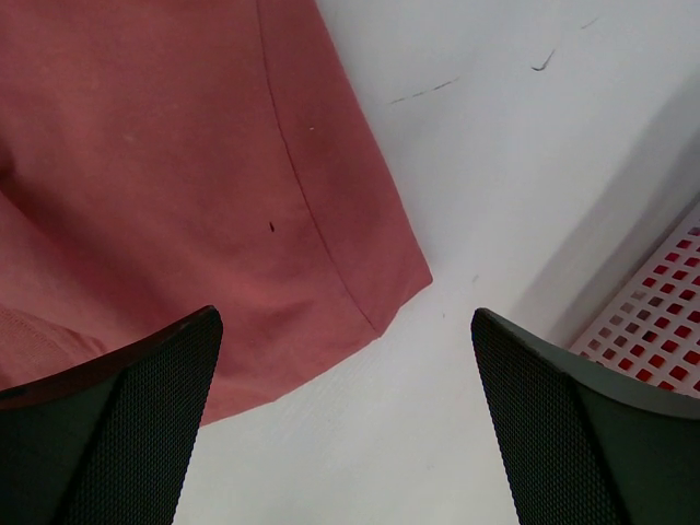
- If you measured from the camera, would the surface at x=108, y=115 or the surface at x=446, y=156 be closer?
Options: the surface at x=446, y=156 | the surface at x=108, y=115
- the surface at x=108, y=115
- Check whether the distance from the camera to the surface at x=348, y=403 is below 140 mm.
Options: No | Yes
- No
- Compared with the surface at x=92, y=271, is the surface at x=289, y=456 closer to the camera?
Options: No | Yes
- No
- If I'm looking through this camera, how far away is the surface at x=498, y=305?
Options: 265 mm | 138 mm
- 265 mm
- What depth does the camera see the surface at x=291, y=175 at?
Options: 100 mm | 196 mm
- 196 mm
